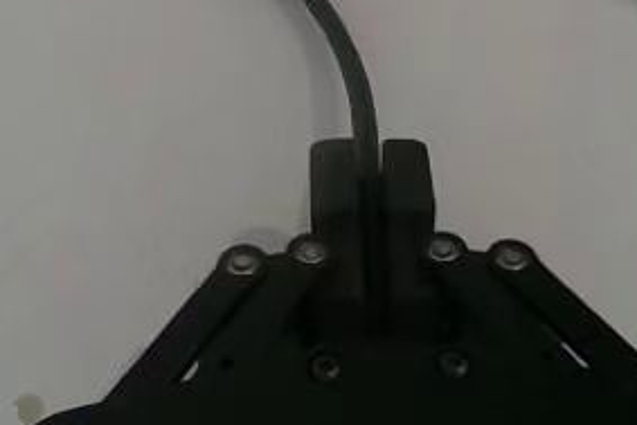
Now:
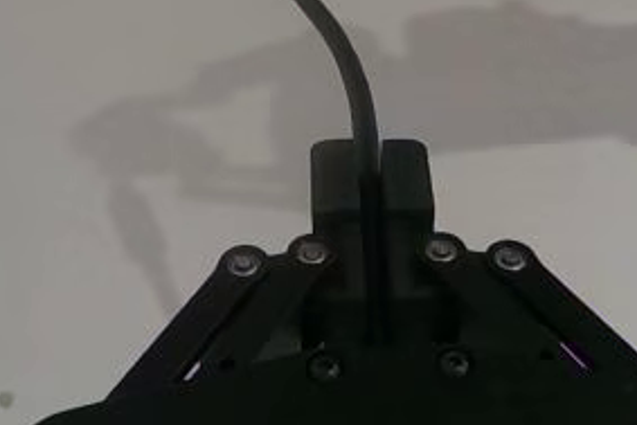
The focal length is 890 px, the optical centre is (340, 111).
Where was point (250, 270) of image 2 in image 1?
on the gripper
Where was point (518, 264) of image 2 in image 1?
on the gripper
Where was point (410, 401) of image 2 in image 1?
on the gripper
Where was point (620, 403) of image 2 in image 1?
on the gripper
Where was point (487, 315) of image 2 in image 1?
on the gripper
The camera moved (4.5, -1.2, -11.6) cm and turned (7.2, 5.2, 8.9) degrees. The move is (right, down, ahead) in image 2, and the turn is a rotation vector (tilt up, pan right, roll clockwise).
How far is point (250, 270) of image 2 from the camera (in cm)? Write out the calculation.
In image 1: it moves with the camera, so can't triangulate
Depth by eye ≈ 14.7 cm
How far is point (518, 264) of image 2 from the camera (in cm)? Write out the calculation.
In image 1: it moves with the camera, so can't triangulate
Depth by eye ≈ 14.8 cm
